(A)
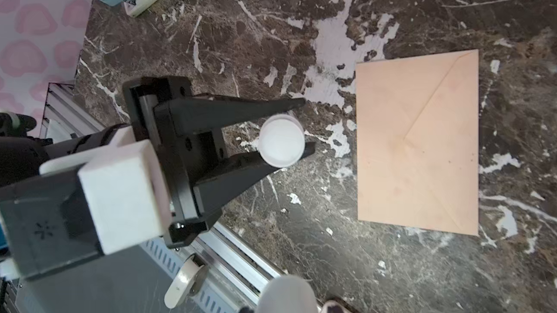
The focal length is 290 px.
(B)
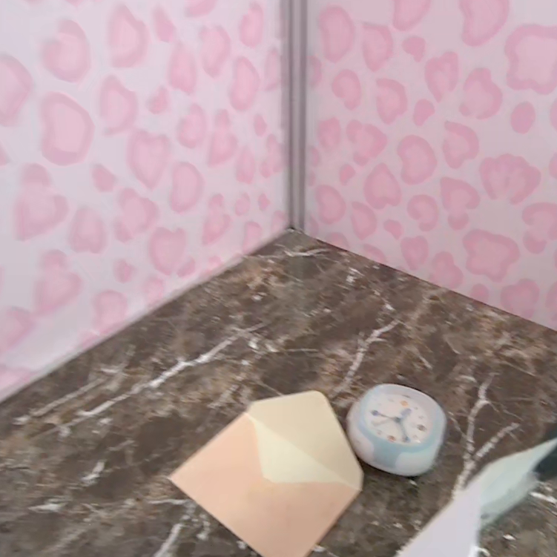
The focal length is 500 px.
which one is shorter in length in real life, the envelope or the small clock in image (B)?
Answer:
The small clock.
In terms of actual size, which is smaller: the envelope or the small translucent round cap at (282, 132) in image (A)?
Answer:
The small translucent round cap.
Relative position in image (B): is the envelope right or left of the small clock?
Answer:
Left.
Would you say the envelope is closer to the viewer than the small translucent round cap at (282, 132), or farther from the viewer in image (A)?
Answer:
Farther.
